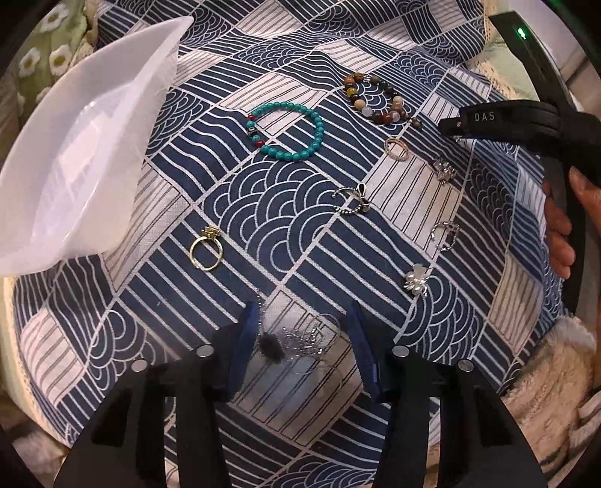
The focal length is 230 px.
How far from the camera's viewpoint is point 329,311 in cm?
12.6

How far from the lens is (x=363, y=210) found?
0.468 feet

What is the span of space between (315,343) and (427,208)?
12.3 cm

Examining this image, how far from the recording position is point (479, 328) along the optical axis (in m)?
0.13

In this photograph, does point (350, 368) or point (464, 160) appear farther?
point (464, 160)

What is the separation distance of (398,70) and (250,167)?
253 millimetres

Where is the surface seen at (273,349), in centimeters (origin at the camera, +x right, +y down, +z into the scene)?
(-1.5, 5.5, 11.8)

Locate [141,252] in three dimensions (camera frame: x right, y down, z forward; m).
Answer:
(-0.101, 0.002, 0.123)

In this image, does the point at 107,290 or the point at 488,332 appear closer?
the point at 107,290

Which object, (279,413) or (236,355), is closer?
(236,355)

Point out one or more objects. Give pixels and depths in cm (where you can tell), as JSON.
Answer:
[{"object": "patterned cloth", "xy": [285, 210], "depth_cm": 14.0}, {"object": "white tray", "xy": [75, 149]}]

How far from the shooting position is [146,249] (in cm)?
12.4

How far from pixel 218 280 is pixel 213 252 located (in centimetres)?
1.7

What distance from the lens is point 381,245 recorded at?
0.14 meters

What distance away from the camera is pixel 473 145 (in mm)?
185

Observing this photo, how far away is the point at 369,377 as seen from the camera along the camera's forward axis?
2.55 inches

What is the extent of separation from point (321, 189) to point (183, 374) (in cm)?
12.9

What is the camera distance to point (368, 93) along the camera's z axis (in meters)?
0.19
